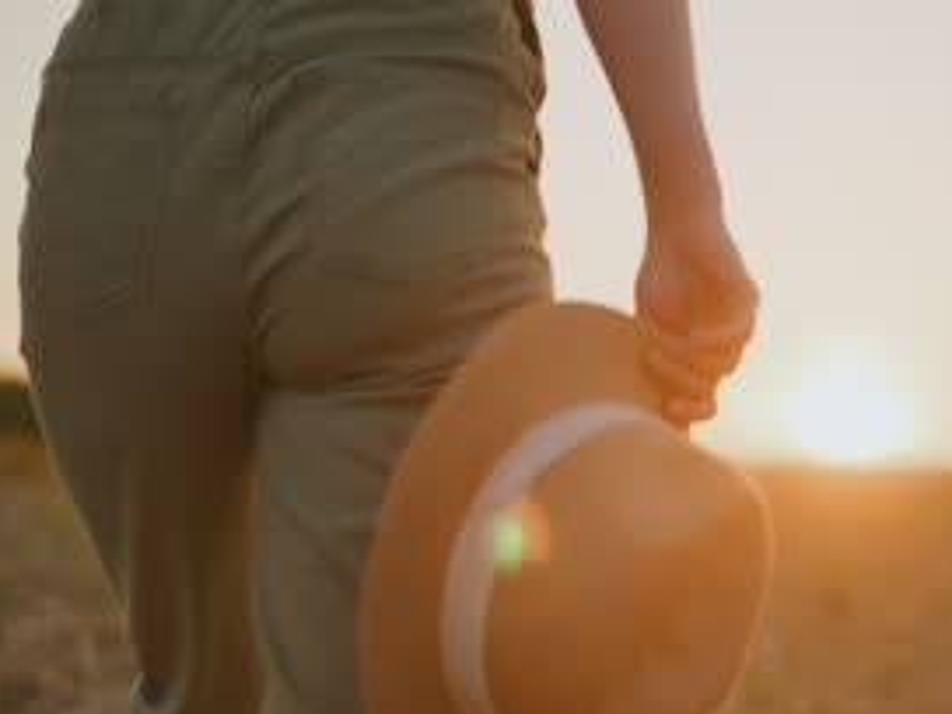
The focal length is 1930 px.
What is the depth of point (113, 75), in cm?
119.7
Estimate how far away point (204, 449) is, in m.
1.233
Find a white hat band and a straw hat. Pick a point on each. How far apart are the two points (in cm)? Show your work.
White hat band: pixel (484, 558), depth ≈ 112.9 cm
Straw hat: pixel (551, 586), depth ≈ 112.5 cm
Gap in the image plane ≈ 4.2 cm
Depth gap = 112.9 - 112.5 = 0.4 cm
Distance = sqrt(gap in the image plane^2 + depth gap^2) = sqrt(4.2^2 + 0.4^2) = 4.2 cm
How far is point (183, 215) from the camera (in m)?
1.160
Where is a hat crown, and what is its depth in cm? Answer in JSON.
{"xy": [628, 596], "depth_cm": 114.8}
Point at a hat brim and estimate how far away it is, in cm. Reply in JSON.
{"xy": [418, 568], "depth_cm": 111.8}
